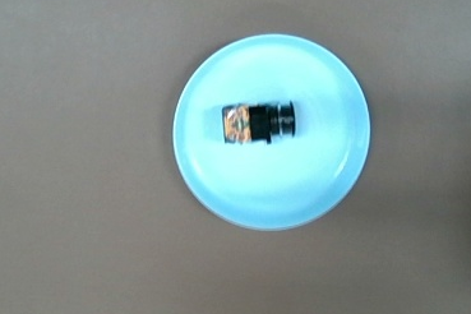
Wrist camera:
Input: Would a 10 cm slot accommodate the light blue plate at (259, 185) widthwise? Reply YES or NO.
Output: NO.
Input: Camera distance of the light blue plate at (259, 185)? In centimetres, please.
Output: I'd say 49.2 cm.
